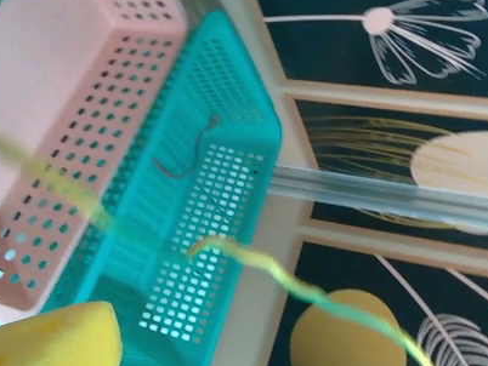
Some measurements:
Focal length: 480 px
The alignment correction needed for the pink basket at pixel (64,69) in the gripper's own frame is 22.4 cm left and 5.3 cm down.
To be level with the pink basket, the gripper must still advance 34.7 cm.
